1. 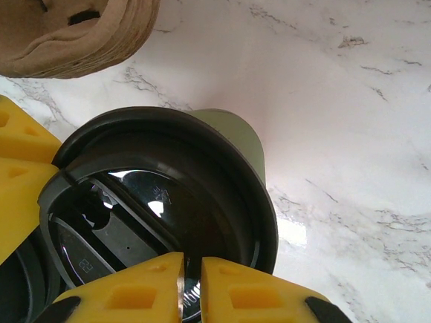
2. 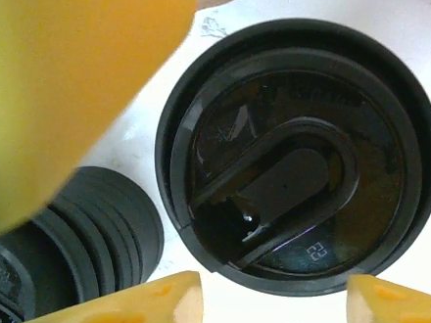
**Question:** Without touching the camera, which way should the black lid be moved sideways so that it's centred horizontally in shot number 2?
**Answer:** left

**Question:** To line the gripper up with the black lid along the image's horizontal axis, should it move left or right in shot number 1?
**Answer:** left

